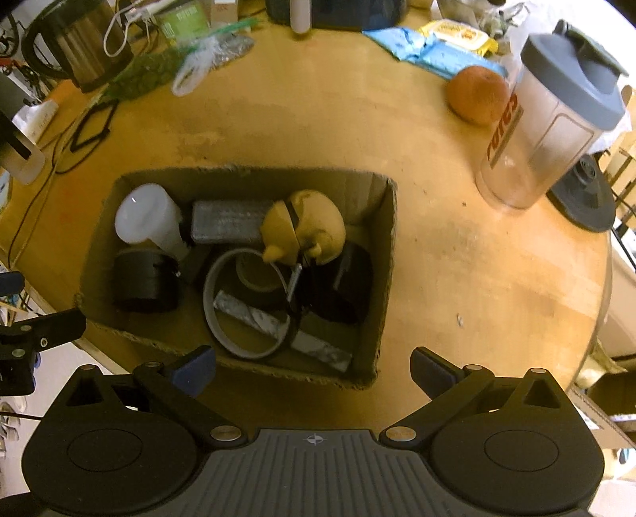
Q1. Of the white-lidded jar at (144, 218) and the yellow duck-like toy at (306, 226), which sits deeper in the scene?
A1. The white-lidded jar

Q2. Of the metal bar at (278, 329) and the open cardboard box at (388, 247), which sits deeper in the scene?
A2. The metal bar

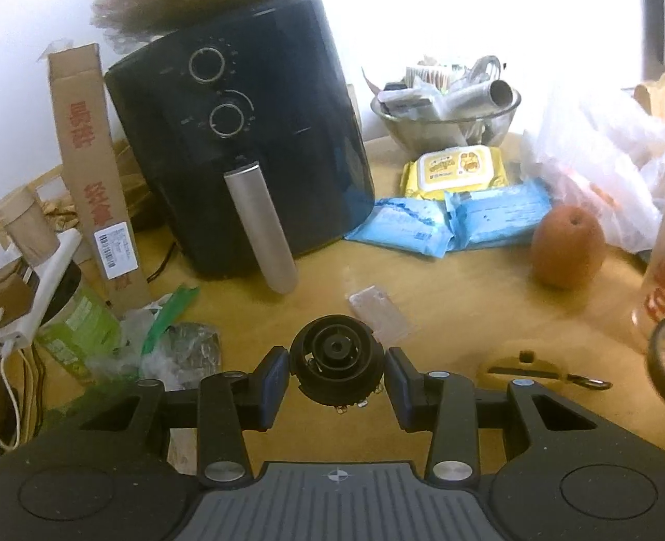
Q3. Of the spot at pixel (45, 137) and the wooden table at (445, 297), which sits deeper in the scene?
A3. The spot at pixel (45, 137)

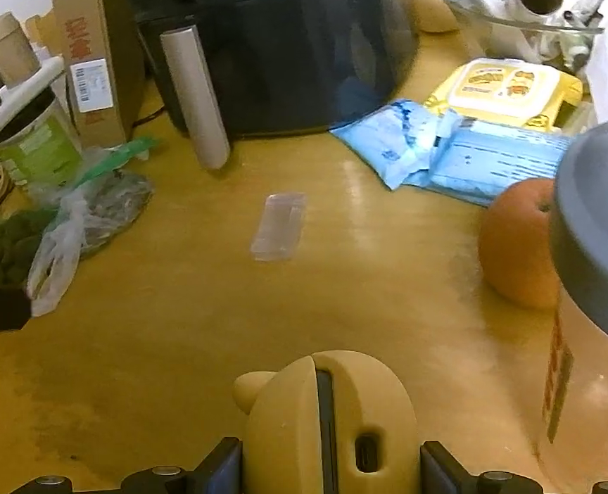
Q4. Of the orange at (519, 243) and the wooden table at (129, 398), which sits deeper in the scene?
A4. The wooden table

